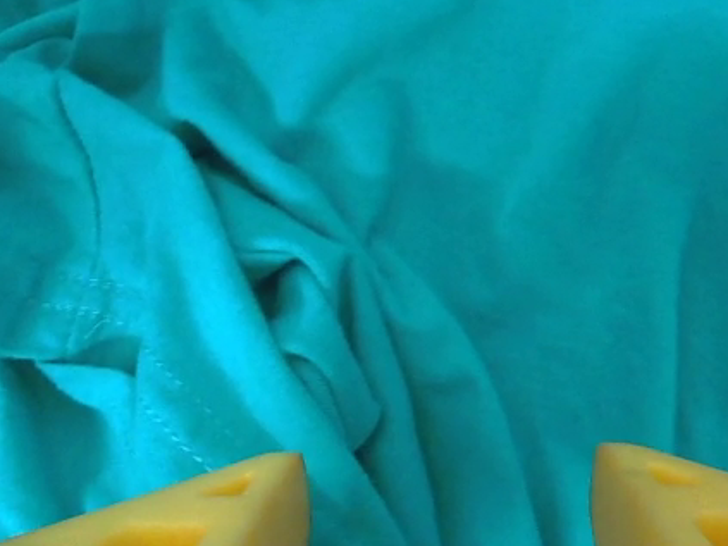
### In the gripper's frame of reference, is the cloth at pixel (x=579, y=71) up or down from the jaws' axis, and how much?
up: 1.7 inches

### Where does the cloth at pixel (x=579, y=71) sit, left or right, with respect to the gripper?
right

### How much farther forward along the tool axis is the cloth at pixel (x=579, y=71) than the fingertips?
2.3 inches

